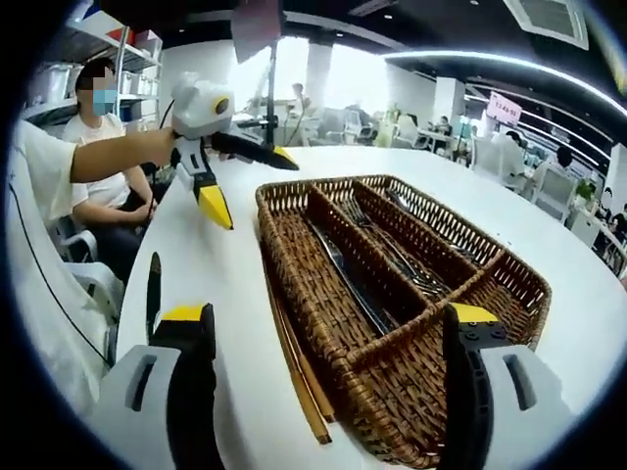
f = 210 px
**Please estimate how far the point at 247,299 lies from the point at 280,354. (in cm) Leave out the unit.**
6.7

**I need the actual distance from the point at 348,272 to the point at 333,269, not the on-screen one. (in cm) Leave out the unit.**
1.7

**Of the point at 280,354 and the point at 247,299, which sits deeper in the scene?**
point at 247,299

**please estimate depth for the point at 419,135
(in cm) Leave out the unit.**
321.1

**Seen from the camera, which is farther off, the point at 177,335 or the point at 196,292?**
point at 196,292

